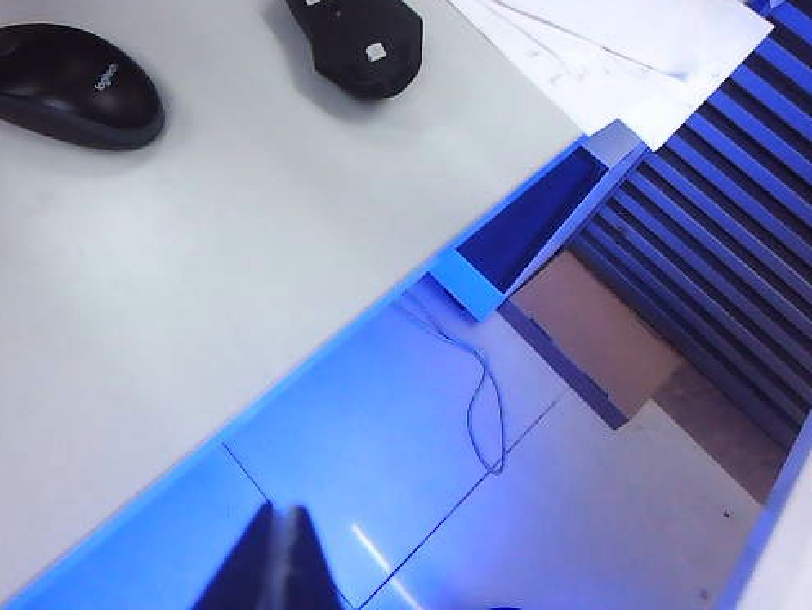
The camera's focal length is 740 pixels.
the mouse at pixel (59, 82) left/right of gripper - Left.
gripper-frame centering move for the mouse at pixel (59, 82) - Left: 0.15 m; down: 0.05 m.
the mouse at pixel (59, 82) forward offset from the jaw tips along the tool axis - 0.31 m.
